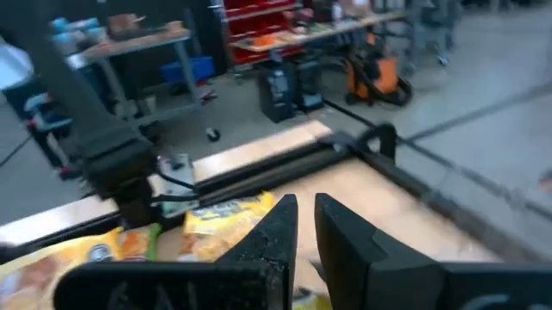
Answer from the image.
The planar move that aligns the end effector with the yellow Maruchan noodle packet at (31, 274) is 26 centimeters to the left and 15 centimeters down.
Measured along the approach axis, the fingertips are short of the yellow Maruchan noodle packet at (31, 274) by 12 centimeters.
